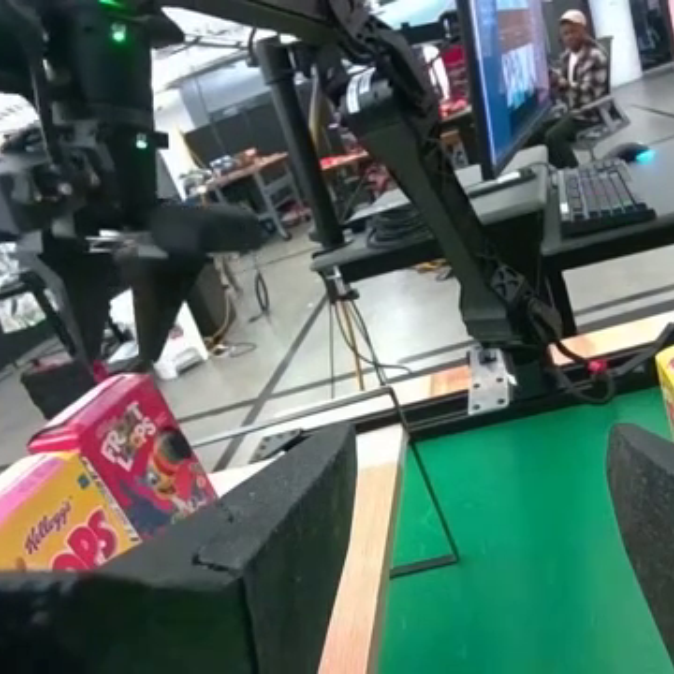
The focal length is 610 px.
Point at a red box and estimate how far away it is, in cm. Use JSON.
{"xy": [117, 427], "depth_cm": 37.6}
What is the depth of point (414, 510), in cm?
61.4
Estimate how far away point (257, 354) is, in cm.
377.5
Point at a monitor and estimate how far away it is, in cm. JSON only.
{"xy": [504, 34], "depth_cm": 105.0}
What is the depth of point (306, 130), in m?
1.100
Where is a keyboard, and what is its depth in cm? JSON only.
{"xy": [603, 205], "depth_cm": 109.4}
